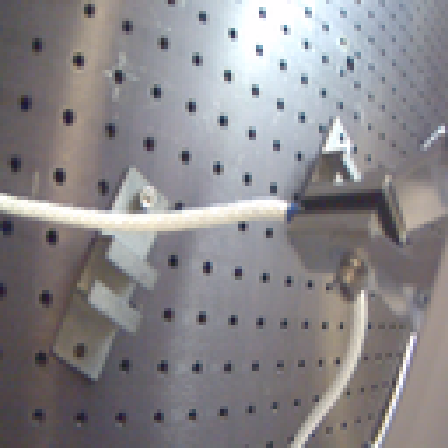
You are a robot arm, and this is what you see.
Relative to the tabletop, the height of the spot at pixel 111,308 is 0.028 m.
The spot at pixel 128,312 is 0.027 m above the tabletop.
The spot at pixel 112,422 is 0.000 m above the tabletop.
